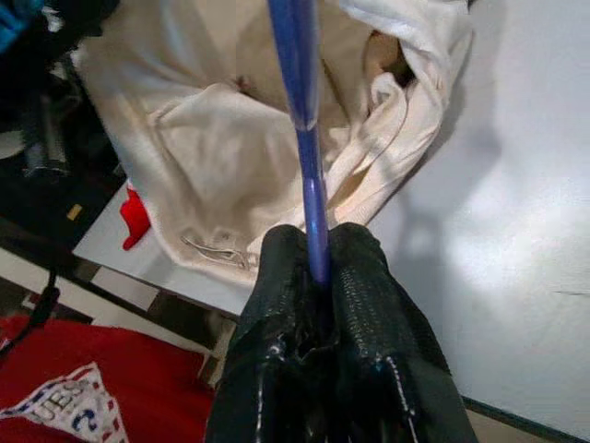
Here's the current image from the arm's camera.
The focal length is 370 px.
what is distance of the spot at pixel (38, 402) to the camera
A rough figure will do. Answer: From where the picture was taken, the spot at pixel (38, 402) is about 463mm away.
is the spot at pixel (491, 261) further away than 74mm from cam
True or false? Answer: true
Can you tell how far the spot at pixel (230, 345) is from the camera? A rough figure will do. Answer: In this image, the depth of the spot at pixel (230, 345) is roughly 64mm.
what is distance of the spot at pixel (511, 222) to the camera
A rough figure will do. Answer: In camera coordinates, the spot at pixel (511, 222) has a depth of 154mm.
